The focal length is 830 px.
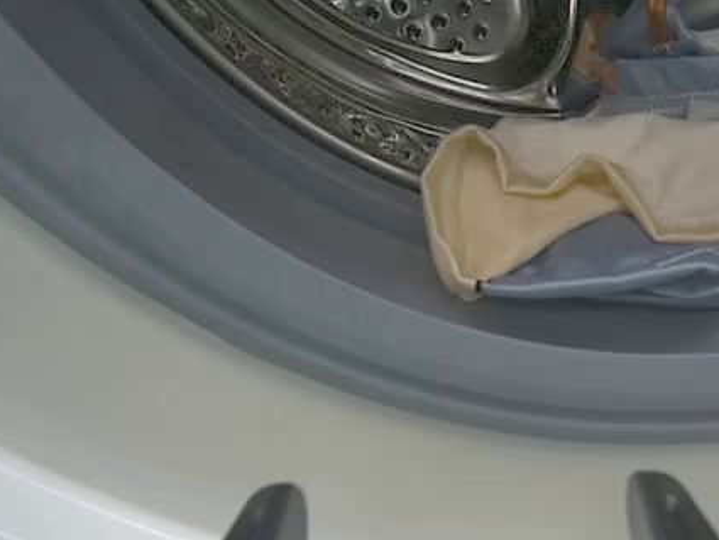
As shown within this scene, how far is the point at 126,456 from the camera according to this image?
203 mm

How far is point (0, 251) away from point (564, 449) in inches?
5.24

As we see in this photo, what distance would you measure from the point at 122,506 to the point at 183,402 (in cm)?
3.3

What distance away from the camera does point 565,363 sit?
0.187 m

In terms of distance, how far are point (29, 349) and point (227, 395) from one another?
0.146 feet

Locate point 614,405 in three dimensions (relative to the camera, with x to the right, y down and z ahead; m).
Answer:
(0.060, 0.032, 0.190)

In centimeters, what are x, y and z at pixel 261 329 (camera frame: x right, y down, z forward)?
(-2.1, 1.4, 18.8)

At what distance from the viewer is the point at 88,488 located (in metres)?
0.205

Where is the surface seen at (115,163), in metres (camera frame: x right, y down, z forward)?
(-0.046, -0.020, 0.171)

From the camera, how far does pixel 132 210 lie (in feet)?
0.578

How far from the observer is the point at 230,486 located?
208mm

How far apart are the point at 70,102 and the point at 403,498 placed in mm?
116

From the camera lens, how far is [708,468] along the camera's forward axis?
7.74 inches

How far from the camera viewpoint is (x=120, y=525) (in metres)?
0.202

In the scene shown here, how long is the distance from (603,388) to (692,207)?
2.44 inches

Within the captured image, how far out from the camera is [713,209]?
0.217m

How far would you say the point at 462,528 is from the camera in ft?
0.685
